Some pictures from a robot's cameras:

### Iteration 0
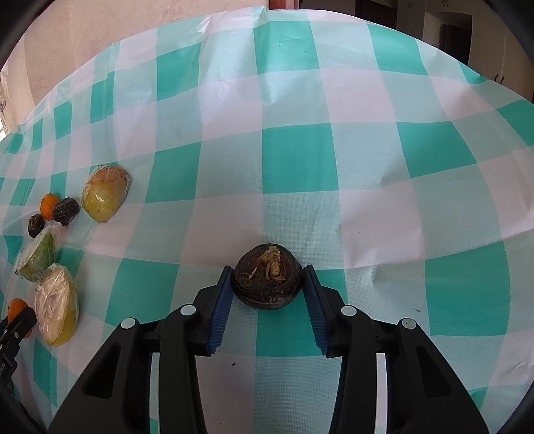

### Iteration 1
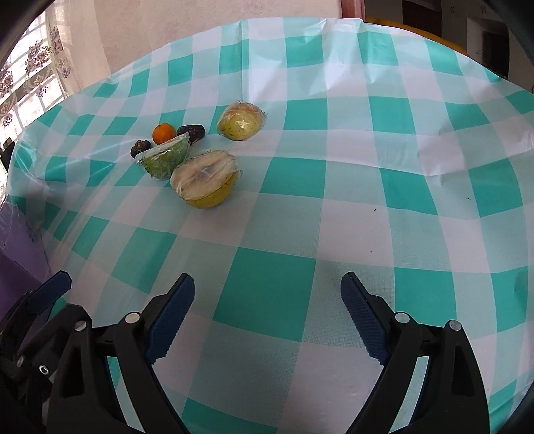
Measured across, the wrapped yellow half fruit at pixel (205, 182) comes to 5.5 centimetres.
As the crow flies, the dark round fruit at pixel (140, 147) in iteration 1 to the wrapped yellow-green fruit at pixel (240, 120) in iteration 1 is 16.9 centimetres.
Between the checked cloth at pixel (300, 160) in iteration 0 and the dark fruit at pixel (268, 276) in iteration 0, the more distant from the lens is the checked cloth.
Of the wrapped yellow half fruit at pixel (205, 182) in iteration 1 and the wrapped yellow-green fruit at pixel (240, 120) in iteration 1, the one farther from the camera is the wrapped yellow-green fruit.
